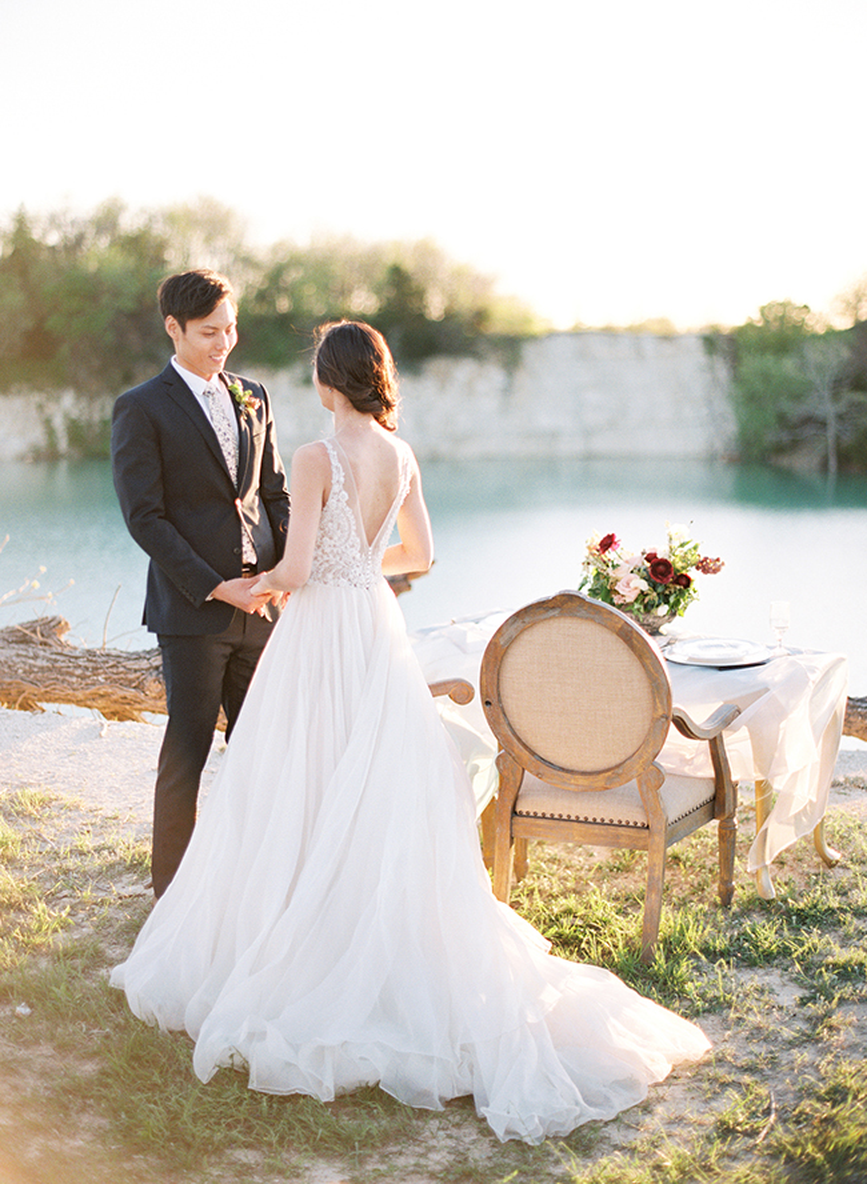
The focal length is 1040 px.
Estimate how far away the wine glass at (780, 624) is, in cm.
325.8
